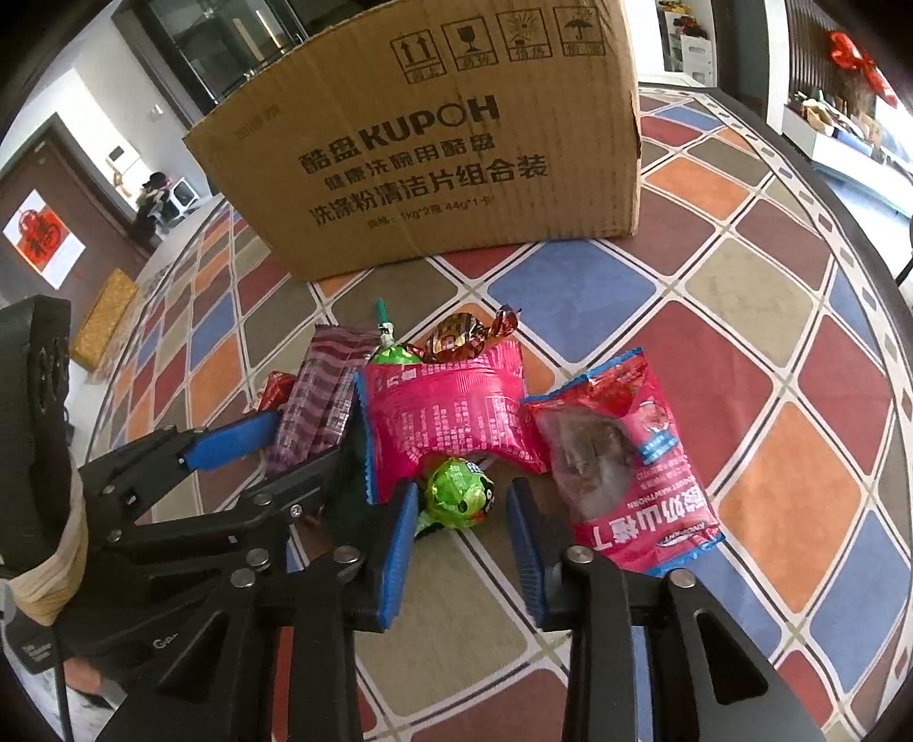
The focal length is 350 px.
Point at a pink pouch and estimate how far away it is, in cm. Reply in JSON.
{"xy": [461, 408], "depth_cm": 12.2}
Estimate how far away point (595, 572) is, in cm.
6.8
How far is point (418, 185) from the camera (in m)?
0.154
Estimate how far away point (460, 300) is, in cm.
18.4
